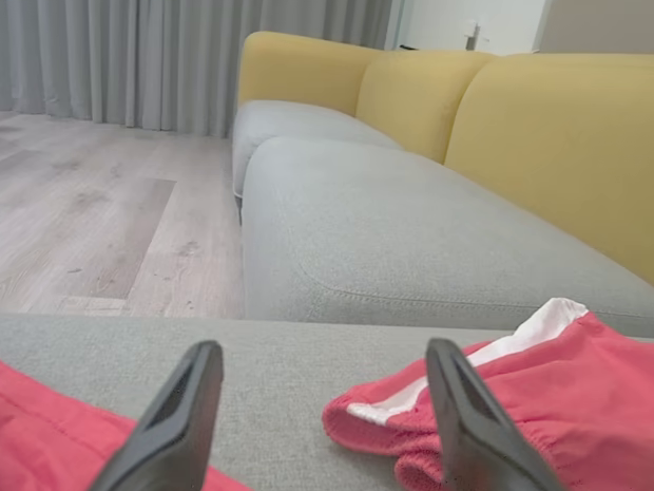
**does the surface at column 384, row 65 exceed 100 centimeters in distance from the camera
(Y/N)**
Y.

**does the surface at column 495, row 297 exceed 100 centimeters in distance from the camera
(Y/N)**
N.

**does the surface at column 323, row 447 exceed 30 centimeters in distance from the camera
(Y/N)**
N.

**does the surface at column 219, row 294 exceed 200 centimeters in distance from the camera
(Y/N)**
N.

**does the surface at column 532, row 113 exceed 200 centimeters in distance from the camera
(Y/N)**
N.

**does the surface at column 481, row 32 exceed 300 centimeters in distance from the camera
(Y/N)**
N.

